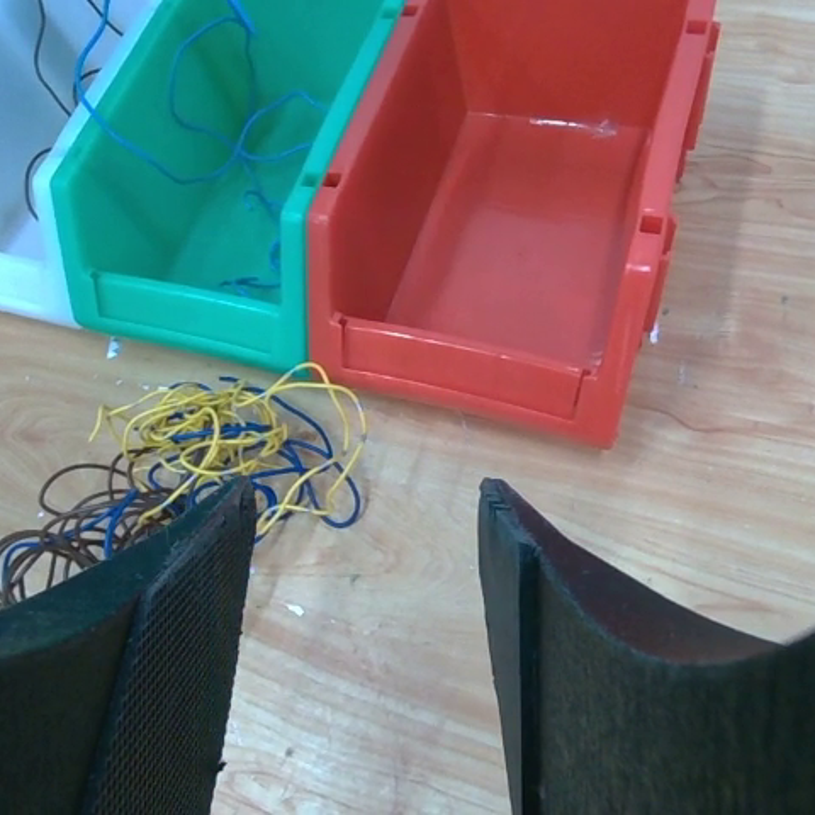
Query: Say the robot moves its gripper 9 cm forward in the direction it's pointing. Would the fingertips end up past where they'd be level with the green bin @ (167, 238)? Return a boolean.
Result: False
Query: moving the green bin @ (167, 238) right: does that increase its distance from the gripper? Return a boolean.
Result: False
